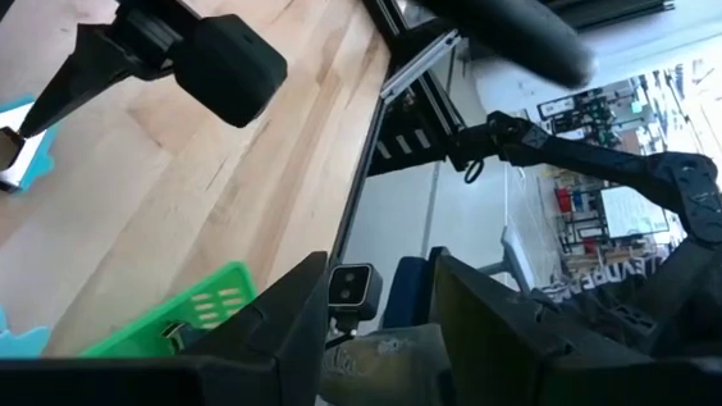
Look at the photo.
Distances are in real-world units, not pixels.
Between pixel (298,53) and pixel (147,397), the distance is 45.1 centimeters.
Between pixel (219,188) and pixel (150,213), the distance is 6.3 centimeters.
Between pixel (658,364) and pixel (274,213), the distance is 34.3 centimeters.
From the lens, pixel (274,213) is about 36.7 centimeters away.
